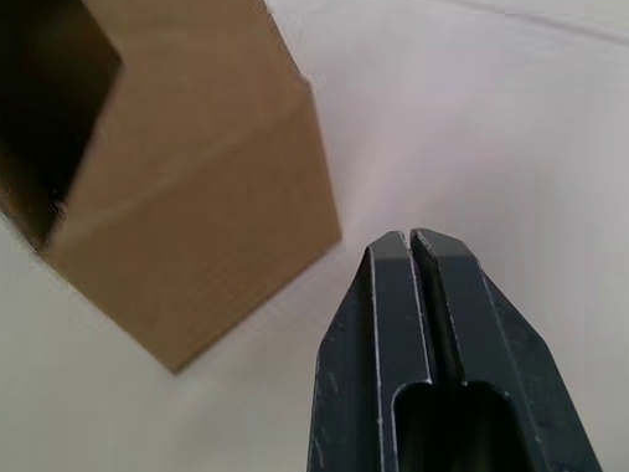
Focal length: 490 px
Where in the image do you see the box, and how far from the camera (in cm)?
(186, 184), 11.6 cm
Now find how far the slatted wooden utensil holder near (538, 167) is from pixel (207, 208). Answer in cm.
slatted wooden utensil holder not found
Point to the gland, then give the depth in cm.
no gland visible
